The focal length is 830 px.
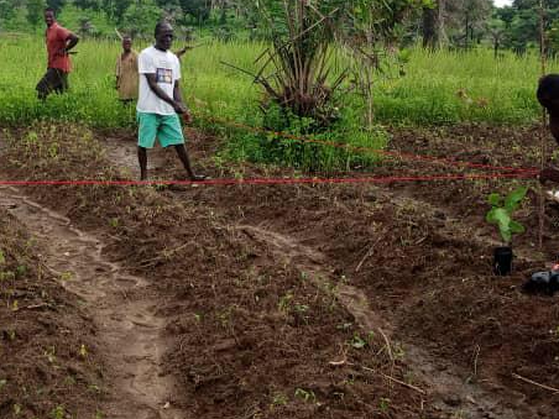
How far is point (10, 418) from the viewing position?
3695mm

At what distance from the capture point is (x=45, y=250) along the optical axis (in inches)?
260

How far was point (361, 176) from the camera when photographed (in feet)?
29.7

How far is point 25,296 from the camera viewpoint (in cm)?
521

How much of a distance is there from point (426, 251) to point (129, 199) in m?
2.76

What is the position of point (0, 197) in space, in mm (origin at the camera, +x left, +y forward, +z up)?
(2829, 8250, 125)

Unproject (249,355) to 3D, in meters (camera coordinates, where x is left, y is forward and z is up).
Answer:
(0.17, 4.57, -0.80)

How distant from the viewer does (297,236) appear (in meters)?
7.07

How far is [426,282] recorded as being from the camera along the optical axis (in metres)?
5.89

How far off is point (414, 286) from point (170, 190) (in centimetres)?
329

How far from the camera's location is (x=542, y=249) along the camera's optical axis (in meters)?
6.77

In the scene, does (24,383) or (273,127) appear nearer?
(24,383)

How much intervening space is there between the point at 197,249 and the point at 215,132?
537 centimetres

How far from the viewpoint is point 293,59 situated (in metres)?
9.84

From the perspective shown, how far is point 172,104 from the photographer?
807 centimetres

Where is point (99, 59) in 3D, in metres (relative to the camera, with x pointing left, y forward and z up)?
(3.65, 16.58, 3.04)

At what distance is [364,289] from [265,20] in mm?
4870

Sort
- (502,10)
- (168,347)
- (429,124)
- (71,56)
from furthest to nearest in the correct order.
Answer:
(502,10), (71,56), (429,124), (168,347)

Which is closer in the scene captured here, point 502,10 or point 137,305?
point 137,305

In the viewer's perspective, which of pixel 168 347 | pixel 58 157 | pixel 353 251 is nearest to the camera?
pixel 168 347

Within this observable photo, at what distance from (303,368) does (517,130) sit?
9186 millimetres

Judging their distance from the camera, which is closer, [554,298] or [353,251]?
[554,298]

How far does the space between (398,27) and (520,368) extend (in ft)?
22.8
